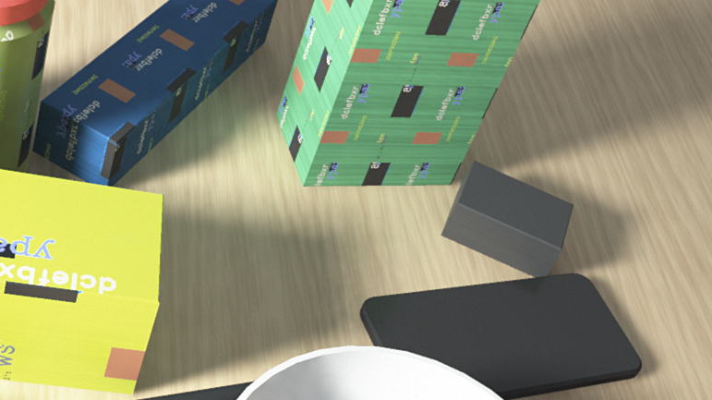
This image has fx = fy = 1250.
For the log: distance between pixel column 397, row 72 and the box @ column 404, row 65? 0.006 metres.
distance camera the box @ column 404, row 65 0.712 metres.
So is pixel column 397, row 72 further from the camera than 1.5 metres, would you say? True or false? False.
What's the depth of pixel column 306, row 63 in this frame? 0.755 metres.
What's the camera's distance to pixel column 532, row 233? 0.750 metres.
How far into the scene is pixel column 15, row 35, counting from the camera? 0.600 metres.
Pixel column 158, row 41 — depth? 0.757 metres.
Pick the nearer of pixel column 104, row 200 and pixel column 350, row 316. Pixel column 104, row 200.
